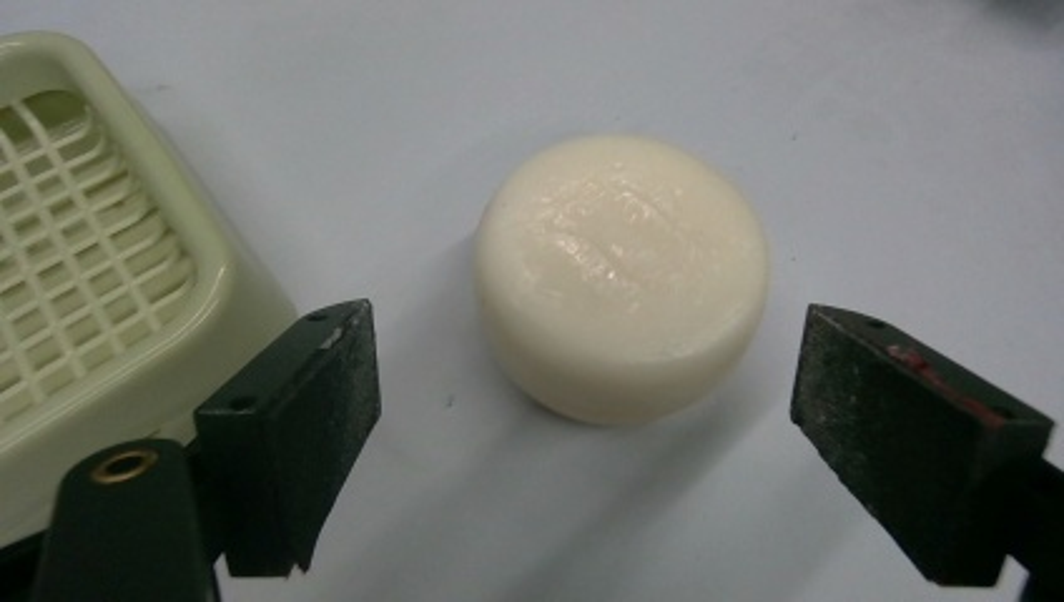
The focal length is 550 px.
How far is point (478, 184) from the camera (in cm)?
16.8
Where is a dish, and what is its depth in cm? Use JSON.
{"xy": [106, 284], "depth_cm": 13.2}
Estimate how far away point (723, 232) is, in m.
0.117
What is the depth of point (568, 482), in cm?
12.7
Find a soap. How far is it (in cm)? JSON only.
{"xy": [623, 274], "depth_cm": 11.2}
